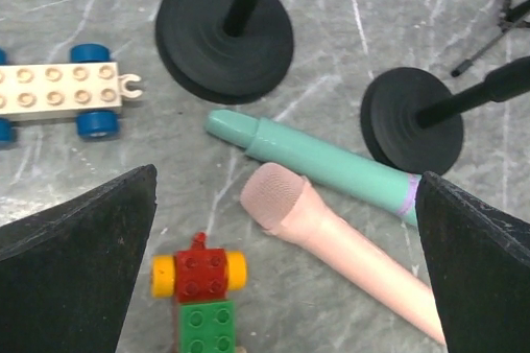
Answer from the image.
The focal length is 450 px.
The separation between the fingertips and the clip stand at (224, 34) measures 23.0 centimetres.
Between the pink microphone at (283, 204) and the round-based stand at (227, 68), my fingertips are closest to the pink microphone.
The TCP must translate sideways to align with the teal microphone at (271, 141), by 1.8 centimetres left.
